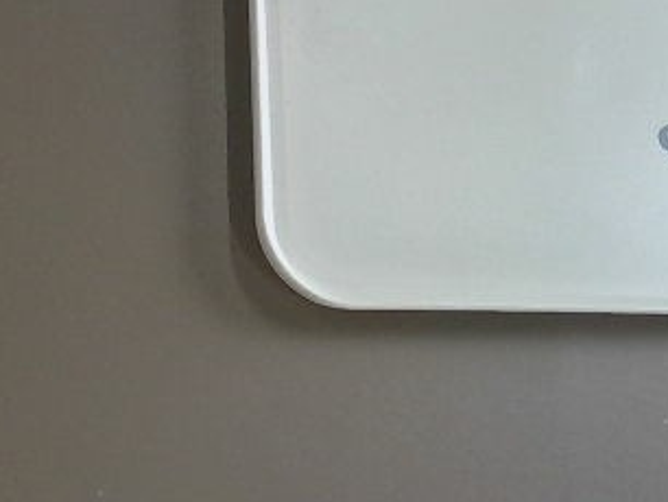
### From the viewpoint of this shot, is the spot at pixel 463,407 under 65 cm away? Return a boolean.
True

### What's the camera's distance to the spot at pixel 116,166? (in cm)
Approx. 35.4 cm

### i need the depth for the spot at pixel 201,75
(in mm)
Approx. 375 mm

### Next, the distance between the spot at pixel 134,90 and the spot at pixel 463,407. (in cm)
Approx. 17.0 cm

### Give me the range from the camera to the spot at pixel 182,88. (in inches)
Approx. 14.6 in

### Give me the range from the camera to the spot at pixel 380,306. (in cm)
Approx. 37.2 cm

